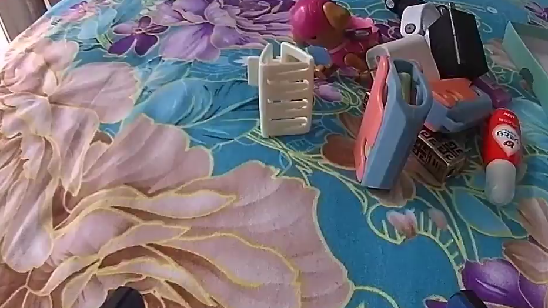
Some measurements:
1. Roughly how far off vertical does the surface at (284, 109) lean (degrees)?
8
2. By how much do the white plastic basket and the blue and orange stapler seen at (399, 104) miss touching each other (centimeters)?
3.2
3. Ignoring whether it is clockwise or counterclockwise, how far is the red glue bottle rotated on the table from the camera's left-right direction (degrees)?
64
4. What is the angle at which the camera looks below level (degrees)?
48
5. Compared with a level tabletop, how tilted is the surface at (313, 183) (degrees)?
0
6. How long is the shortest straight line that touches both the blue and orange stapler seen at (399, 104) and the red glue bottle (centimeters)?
5.3
